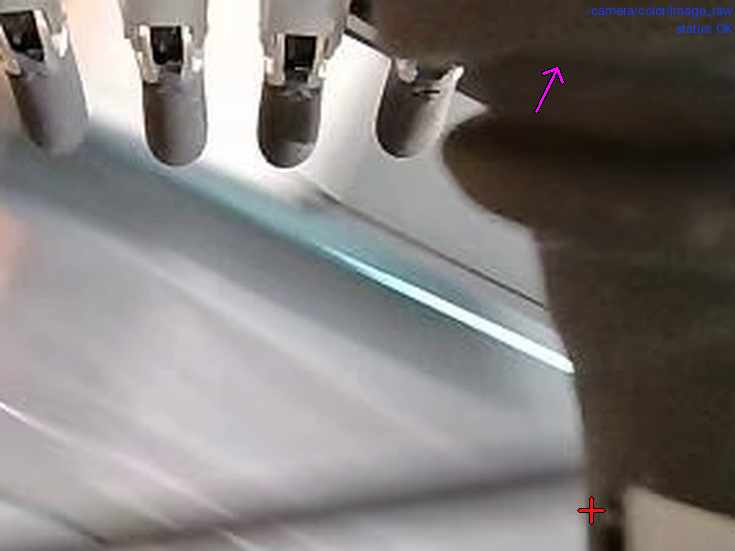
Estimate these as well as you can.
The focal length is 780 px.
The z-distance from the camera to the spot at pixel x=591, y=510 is 0.07 meters.
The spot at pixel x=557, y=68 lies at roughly 0.05 meters from the camera.
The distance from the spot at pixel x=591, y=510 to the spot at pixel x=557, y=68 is 0.04 meters.
